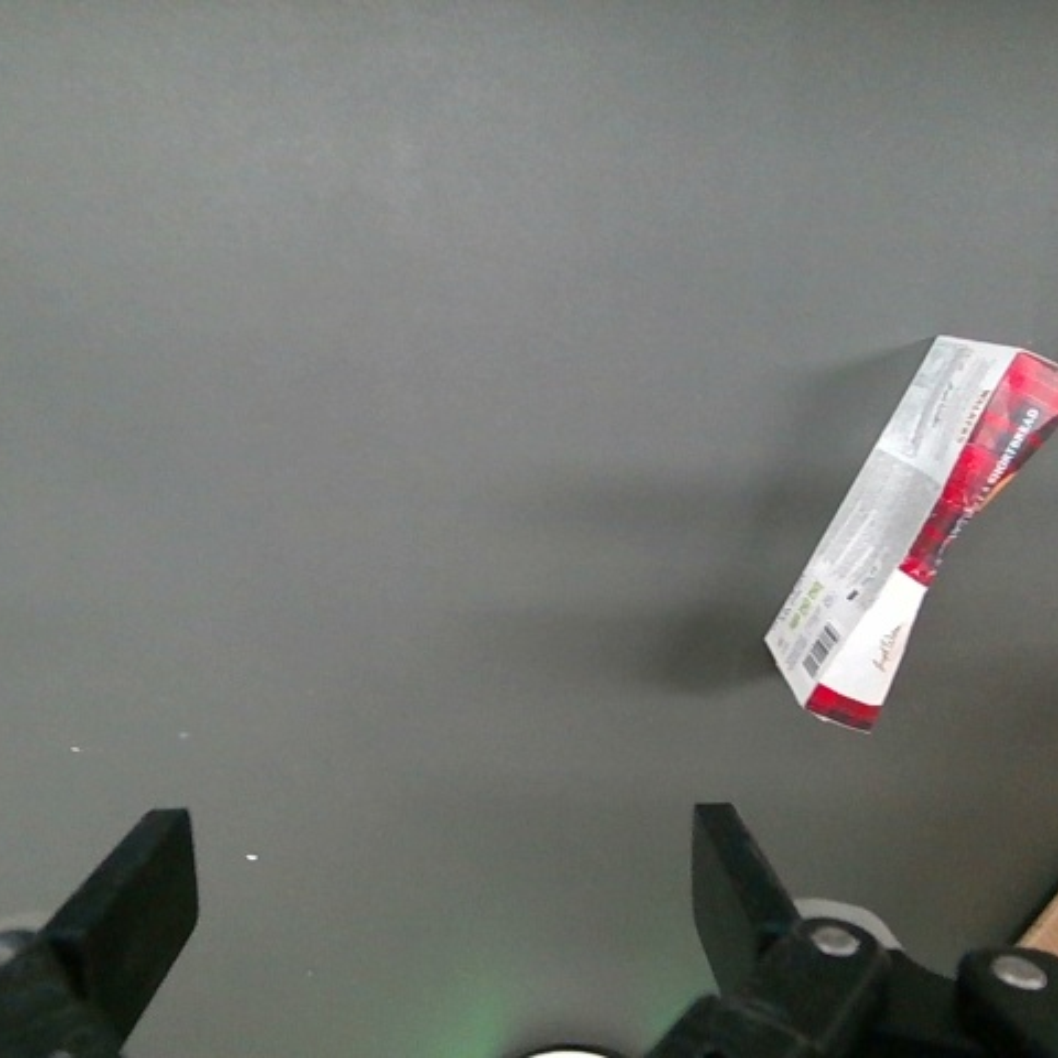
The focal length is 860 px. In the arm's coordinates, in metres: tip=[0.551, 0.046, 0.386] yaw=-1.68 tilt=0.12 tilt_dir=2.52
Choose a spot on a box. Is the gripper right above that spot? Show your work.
Box: pixel (926, 532)
Going straight down, the gripper lands at: (513, 459)
Offset right in the picture ≈ 0.212 m
Offset up in the picture ≈ -0.017 m
Picture right, in the arm's axes = (cos(yaw), sin(yaw)) = (cos(-1.68), sin(-1.68)) = (-0.109, -0.994)
Picture up, in the arm's axes = (-sin(yaw), cos(yaw)) = (0.994, -0.109)
Move = offset right × picture right + offset up × picture up = 0.212 × (-0.109, -0.994) + (-0.017) × (0.994, -0.109) = (-0.040, -0.209) m
Goal = tip + move = (0.551, 0.046) + (-0.040, -0.209) = (0.511, -0.163) m
Distance to move = √((-0.040)² + (-0.209)²) = 0.213 m
Lined up (within 0.02 m)? 0.213 ≥ 0.02, so no
